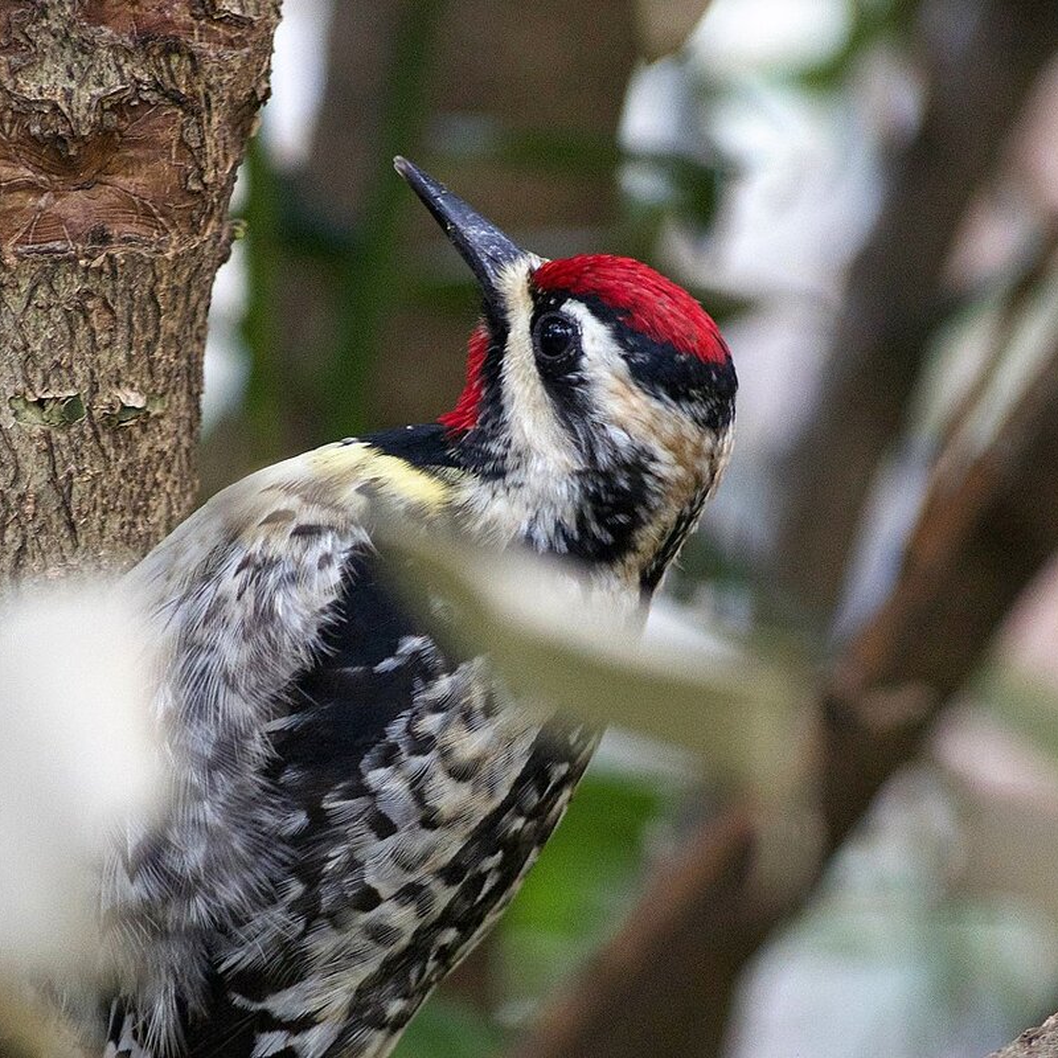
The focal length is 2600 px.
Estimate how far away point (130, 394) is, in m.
0.38
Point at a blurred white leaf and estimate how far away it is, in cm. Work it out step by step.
Position in the image: (609, 659)
Edges: (374, 534), (812, 750)
Span in pixels = √((812 - 374)² + (750 - 534)²) = 488 px
Physical span ≈ 5.3 cm
Distance = focal length · physical span / span in pixels = 2600 · 5.3 / 488 = 28.2 cm
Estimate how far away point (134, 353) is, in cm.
37.4
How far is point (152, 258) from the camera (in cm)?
37.1
